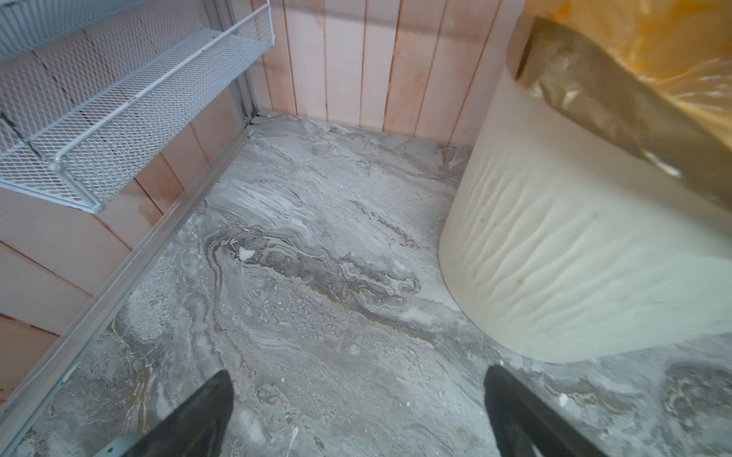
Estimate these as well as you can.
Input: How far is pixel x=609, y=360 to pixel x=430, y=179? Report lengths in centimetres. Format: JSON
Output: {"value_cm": 30.5}
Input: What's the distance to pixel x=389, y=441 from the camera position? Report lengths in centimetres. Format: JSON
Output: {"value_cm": 23.4}
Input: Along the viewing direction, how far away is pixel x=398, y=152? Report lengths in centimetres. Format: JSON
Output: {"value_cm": 46.5}
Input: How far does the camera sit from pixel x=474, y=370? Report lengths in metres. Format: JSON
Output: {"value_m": 0.270}
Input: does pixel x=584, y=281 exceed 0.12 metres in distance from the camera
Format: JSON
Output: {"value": true}
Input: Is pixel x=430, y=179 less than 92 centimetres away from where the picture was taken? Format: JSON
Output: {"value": true}
